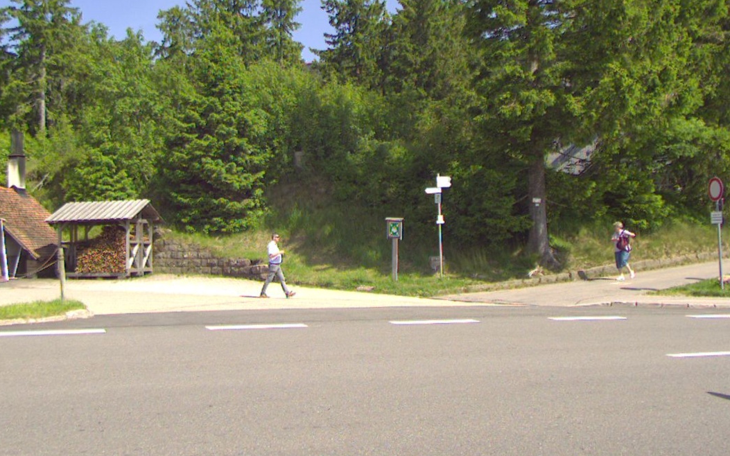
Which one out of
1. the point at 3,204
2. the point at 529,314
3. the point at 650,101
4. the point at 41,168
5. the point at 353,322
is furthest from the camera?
the point at 41,168

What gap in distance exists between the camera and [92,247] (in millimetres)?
24605

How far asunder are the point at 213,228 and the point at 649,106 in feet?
53.0

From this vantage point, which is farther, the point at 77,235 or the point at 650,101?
the point at 77,235

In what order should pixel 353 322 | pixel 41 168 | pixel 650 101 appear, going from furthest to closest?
pixel 41 168 > pixel 650 101 > pixel 353 322

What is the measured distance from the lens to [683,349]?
28.4 ft

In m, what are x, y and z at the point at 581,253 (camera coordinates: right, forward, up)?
(6.94, 23.40, -0.80)

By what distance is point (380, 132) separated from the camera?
32689mm

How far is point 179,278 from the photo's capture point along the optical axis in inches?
907

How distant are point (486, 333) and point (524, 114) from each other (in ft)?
40.7

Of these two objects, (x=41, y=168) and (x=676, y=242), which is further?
(x=41, y=168)

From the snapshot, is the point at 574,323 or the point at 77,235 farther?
the point at 77,235

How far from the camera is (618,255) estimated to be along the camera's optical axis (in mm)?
21958

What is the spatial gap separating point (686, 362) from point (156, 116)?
29446mm

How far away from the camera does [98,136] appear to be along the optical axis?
94.4ft

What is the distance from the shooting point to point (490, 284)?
835 inches

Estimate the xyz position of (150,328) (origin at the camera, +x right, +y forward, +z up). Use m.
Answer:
(-2.90, 8.96, -1.31)

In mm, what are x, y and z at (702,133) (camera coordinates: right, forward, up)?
(10932, 24060, 2993)

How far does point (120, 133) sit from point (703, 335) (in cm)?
3049

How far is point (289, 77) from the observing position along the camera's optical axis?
30634 mm

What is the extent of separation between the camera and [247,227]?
2729 centimetres

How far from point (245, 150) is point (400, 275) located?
1072 cm

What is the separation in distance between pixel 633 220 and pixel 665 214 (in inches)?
87.8
